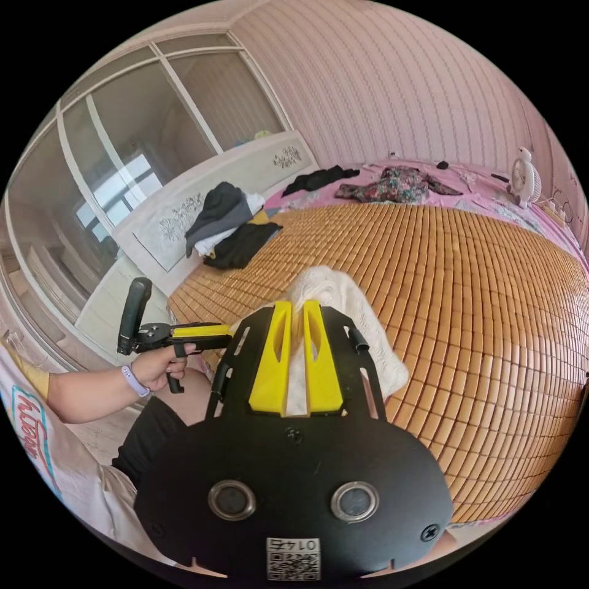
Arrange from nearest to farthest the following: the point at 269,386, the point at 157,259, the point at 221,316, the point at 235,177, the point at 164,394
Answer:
1. the point at 269,386
2. the point at 164,394
3. the point at 221,316
4. the point at 157,259
5. the point at 235,177

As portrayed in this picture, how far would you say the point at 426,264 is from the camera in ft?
1.173

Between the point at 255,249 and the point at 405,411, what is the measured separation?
0.722m

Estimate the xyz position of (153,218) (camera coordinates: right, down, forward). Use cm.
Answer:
(-83.2, -47.6, 73.4)

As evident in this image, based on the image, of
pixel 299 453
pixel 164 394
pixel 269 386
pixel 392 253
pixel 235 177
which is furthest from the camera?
pixel 235 177

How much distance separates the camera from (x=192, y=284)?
0.826 m

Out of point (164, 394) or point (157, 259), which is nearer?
point (164, 394)

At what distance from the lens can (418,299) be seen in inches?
12.36

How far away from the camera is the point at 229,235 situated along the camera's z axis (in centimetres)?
64.9

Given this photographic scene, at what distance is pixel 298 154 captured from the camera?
4.336 feet

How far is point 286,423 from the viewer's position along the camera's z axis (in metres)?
0.047

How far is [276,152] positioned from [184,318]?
1494 millimetres

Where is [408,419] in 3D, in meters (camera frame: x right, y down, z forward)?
(0.177, 0.185, 0.193)

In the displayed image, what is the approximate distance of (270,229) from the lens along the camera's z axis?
0.740 meters

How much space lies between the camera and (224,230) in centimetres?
62.8

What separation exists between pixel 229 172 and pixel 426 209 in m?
1.223

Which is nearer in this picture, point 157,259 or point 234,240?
point 234,240

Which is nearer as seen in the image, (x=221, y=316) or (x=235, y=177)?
(x=221, y=316)

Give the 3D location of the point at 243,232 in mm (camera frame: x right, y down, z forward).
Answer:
(-212, -278, 662)

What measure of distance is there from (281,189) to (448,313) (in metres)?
1.493

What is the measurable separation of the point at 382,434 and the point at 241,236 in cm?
73.4

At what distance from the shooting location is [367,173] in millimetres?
964

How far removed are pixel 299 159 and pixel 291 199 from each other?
0.679 meters
